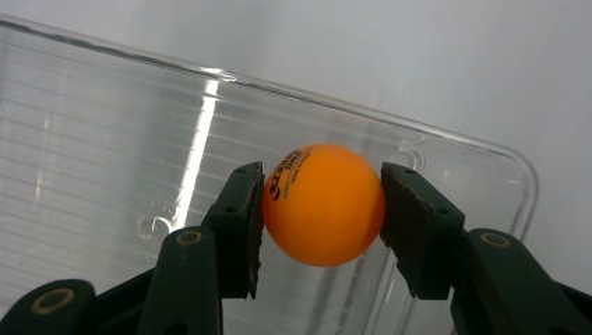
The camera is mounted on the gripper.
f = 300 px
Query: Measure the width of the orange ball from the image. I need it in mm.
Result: 34 mm
